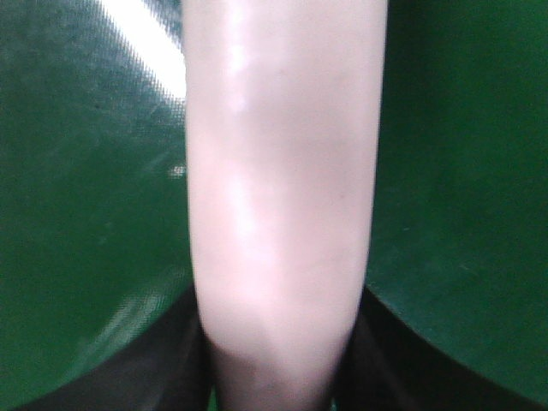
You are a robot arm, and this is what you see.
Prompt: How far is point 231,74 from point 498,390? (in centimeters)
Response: 7.0

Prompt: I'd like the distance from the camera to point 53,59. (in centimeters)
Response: 14.9

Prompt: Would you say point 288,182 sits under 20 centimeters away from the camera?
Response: yes

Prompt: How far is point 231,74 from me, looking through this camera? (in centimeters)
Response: 8.2

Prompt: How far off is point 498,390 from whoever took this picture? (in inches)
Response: 2.6

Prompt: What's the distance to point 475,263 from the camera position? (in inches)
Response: 6.3

